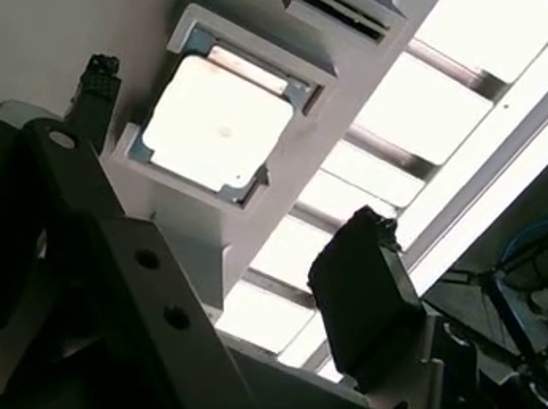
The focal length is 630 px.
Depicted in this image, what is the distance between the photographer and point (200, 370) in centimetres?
7.1

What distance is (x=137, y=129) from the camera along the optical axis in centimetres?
22.1

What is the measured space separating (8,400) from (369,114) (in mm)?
201

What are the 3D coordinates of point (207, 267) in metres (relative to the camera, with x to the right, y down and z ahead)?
(-0.027, 0.025, 0.248)

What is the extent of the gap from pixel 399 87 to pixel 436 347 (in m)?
0.148

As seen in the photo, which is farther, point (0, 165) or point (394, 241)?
point (394, 241)

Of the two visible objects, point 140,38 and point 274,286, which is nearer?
point 140,38

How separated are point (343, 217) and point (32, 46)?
5.60 inches

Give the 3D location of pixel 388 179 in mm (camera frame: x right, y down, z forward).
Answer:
(45, -10, 264)

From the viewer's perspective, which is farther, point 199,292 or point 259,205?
point 259,205

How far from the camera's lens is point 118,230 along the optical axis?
0.285 ft

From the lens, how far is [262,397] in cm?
8.2

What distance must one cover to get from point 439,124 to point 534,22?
0.047 meters

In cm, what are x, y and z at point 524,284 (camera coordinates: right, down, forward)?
(49.8, 16.1, 133.8)

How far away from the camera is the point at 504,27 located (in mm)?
234

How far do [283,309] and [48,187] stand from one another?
0.216m

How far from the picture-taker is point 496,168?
265 mm

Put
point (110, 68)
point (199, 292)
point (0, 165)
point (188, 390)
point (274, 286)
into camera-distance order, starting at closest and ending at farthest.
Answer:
1. point (188, 390)
2. point (0, 165)
3. point (110, 68)
4. point (199, 292)
5. point (274, 286)

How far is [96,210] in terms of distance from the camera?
9.0 centimetres

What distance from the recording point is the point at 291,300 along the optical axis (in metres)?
0.297

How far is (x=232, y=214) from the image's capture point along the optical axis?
257 mm

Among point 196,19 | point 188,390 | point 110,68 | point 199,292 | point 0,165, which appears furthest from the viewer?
point 199,292

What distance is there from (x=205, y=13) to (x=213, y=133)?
0.137 feet
